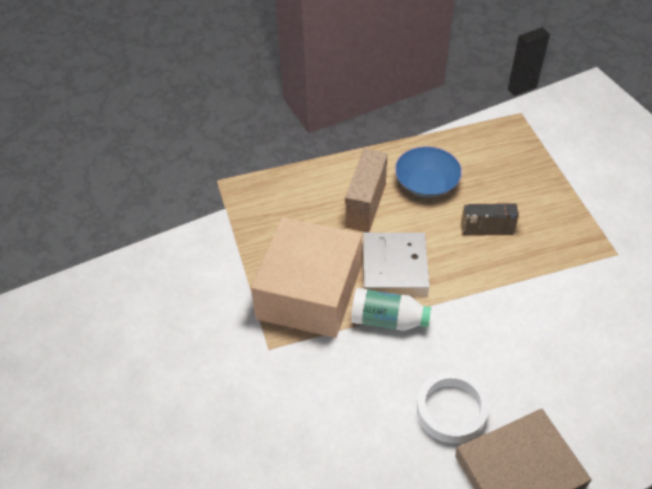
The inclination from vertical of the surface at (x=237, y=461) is 90°.
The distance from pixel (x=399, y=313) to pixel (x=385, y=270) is 9.5 cm.
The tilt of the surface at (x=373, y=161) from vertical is 90°.
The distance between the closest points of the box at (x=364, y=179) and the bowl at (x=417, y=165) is 1.3 cm.
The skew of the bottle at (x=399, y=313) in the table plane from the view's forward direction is 77°.
